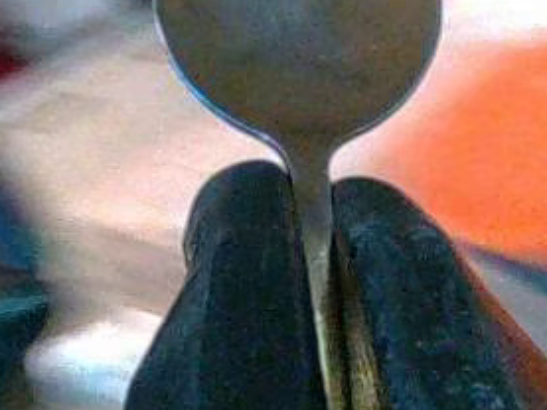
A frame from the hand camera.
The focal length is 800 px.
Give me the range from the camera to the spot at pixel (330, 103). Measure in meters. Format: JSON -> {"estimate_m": 0.110}
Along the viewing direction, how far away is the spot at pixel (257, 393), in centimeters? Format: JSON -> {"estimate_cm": 6.0}
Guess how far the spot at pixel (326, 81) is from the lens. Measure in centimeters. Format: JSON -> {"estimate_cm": 11.1}
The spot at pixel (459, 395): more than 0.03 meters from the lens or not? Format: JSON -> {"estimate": true}
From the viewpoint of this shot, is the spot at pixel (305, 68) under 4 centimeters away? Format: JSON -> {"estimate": false}
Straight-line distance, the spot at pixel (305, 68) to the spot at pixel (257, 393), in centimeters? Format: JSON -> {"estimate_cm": 6.1}
